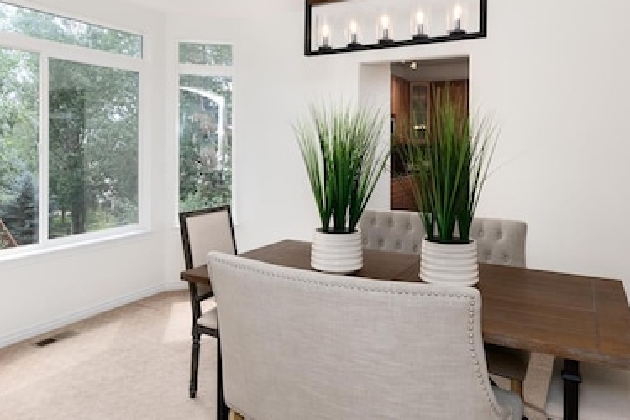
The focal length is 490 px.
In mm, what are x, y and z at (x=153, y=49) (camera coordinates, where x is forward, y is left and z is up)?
(4219, 1430, 1431)

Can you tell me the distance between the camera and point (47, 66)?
350 cm

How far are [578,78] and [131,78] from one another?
3489 mm

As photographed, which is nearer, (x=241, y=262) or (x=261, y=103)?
(x=241, y=262)

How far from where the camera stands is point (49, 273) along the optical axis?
11.9ft

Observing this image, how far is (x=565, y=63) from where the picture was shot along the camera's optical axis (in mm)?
3199

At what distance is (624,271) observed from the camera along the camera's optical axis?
3204mm

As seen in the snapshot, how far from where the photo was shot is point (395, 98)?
15.1ft

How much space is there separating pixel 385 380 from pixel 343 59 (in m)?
3.14

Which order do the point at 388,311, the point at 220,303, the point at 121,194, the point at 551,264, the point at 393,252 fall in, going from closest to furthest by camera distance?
the point at 388,311, the point at 220,303, the point at 393,252, the point at 551,264, the point at 121,194

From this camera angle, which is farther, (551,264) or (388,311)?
(551,264)

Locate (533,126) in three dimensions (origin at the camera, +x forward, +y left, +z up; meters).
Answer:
(3.36, -1.51, 0.59)

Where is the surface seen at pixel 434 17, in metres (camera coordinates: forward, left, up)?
(2.17, -0.55, 0.89)

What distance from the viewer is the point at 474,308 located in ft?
4.15

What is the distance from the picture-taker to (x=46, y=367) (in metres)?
3.07

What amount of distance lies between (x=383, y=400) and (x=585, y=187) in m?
2.49

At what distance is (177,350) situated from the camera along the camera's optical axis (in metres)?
3.32

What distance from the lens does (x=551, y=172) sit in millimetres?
3334

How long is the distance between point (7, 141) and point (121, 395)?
1.92m

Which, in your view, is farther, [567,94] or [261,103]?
[261,103]

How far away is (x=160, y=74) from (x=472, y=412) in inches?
151

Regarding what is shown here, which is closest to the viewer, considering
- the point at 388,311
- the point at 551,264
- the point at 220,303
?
the point at 388,311

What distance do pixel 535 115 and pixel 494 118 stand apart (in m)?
0.27
